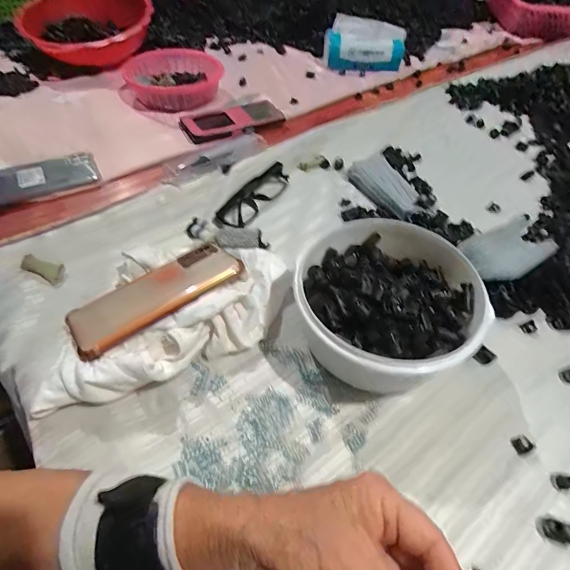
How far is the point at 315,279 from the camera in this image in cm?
33.4

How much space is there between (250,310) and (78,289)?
0.632 feet

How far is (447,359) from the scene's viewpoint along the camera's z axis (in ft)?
0.88

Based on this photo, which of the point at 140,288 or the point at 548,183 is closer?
the point at 140,288

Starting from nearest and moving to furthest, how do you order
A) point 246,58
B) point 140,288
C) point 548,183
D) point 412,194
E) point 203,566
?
point 203,566
point 140,288
point 412,194
point 548,183
point 246,58

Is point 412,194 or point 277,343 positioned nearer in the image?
point 277,343

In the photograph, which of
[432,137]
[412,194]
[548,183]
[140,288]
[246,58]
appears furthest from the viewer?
[246,58]

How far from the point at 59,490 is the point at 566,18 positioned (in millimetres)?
1398

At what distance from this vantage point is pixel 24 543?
0.717 feet

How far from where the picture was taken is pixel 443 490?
0.932 ft

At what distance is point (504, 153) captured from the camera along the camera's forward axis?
591mm

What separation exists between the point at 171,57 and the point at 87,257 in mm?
617

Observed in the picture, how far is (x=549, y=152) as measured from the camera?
1.929 feet

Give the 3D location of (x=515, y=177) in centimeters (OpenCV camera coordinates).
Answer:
(34.7, -16.2, 55.1)

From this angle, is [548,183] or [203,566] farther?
[548,183]

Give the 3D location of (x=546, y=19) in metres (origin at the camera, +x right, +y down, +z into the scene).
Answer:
(0.677, -0.688, 0.951)

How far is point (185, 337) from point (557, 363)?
35.1 cm

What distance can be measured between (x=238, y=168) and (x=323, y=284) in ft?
0.93

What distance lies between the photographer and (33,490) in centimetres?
23.2

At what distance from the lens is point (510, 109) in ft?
2.22

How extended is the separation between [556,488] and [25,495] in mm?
380

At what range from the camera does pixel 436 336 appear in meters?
0.30

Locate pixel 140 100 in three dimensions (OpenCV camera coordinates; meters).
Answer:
(-0.305, -0.391, 0.776)
